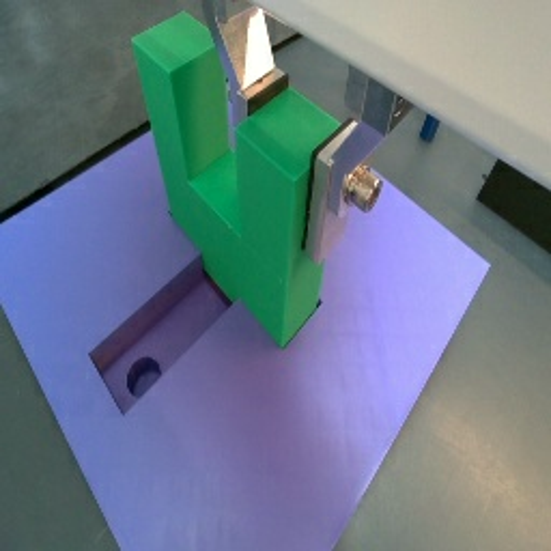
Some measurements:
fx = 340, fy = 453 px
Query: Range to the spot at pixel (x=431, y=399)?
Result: 0.230m
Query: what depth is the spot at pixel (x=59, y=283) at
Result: 0.192m
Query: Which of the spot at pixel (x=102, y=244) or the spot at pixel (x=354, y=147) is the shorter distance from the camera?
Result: the spot at pixel (x=354, y=147)
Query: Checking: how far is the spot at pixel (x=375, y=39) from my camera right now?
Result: 0.066m
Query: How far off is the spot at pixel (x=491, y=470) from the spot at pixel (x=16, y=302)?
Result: 0.293m
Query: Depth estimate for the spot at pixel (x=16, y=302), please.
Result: 0.185m
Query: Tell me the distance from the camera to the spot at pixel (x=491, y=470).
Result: 0.210m
